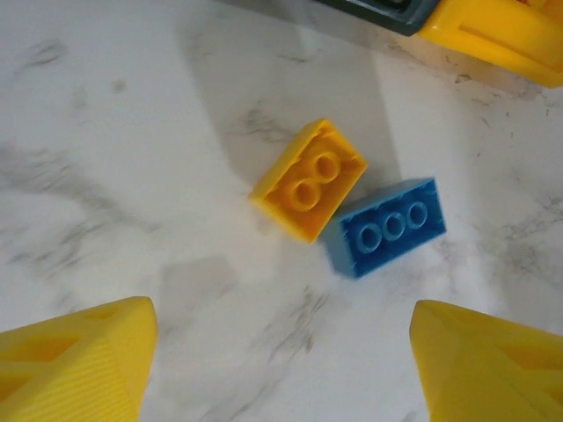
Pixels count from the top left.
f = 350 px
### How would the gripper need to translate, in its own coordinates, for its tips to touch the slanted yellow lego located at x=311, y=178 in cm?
right by 1.2 cm; up by 0.9 cm; forward by 7.3 cm

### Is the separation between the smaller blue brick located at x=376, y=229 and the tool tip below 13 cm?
yes

